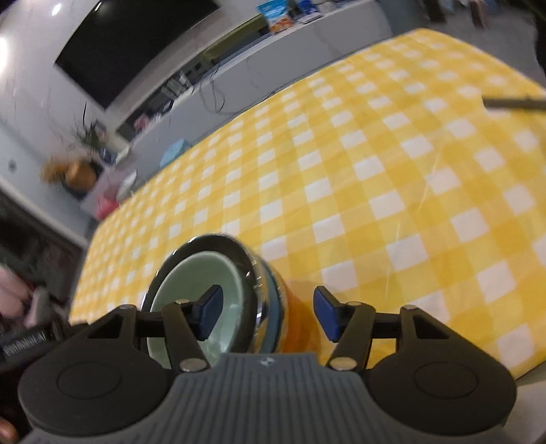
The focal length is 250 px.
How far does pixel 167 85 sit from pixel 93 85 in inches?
24.40

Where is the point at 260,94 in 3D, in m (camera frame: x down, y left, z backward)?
(-0.888, 0.051, -1.517)

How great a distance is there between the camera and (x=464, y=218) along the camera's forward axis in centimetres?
17.2

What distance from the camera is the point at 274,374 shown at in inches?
2.11

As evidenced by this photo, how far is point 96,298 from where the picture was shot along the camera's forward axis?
490mm

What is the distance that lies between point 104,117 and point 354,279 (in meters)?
2.309

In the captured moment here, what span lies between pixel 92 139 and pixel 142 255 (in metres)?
1.980

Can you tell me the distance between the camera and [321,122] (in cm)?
34.9

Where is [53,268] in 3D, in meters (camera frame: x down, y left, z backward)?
(0.425, 2.384, -2.054)

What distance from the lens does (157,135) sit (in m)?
1.663

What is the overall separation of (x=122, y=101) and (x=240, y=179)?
6.335 ft

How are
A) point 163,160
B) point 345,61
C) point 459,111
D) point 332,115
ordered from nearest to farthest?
1. point 459,111
2. point 332,115
3. point 345,61
4. point 163,160

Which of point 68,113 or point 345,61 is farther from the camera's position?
point 68,113

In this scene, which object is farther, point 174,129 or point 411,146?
point 174,129

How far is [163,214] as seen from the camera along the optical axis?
47.5 cm

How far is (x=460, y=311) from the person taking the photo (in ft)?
0.464

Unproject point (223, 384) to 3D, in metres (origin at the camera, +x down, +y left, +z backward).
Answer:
(0.035, 0.010, -0.049)

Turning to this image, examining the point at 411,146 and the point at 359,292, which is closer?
the point at 359,292

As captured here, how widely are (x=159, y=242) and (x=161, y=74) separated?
1716 millimetres

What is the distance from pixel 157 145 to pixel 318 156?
1.763m

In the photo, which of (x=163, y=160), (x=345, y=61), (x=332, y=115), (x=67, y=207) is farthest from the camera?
(x=67, y=207)

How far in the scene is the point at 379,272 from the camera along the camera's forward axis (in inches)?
7.80

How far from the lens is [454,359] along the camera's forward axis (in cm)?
4.9
